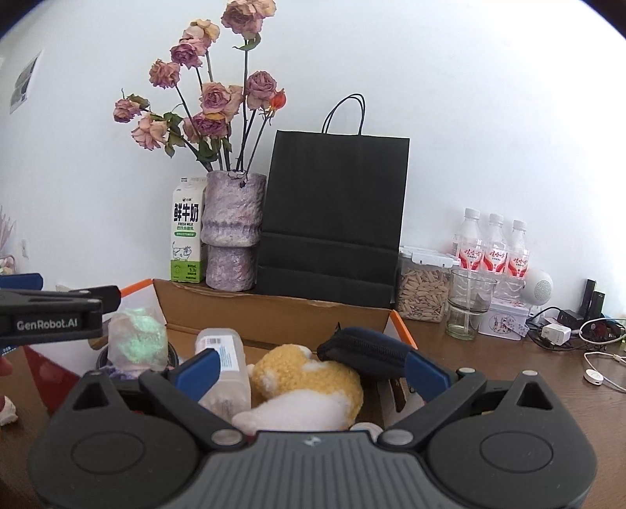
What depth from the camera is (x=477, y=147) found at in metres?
0.51

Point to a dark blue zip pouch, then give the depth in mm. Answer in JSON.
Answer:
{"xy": [364, 349], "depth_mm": 206}

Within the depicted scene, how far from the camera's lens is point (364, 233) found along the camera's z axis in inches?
19.58

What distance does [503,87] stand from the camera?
458 millimetres

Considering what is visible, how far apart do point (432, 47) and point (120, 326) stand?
2.569ft

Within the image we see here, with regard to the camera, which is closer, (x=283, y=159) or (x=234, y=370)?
(x=234, y=370)

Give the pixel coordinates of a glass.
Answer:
(470,309)

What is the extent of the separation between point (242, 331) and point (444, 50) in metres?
0.73

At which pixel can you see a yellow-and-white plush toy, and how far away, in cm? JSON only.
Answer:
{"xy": [309, 376], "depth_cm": 21.7}

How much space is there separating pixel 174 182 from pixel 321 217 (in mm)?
434

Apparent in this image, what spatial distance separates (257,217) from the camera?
0.56 meters

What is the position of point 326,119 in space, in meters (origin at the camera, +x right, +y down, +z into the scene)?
(0.026, -0.331, 0.524)

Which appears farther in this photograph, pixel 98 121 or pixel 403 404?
pixel 98 121

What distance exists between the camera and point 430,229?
0.58 metres

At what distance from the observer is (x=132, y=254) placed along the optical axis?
74.2 centimetres

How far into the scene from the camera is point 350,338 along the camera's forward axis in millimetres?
212

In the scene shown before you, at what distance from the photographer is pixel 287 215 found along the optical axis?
1.710 feet

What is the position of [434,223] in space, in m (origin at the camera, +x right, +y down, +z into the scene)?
(0.255, -0.126, 0.573)

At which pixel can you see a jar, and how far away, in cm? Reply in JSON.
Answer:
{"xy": [423, 290], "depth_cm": 50.4}

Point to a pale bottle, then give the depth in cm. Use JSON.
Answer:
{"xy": [227, 352], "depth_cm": 21.4}

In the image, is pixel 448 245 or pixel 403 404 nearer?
pixel 403 404

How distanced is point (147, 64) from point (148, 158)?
1.105ft
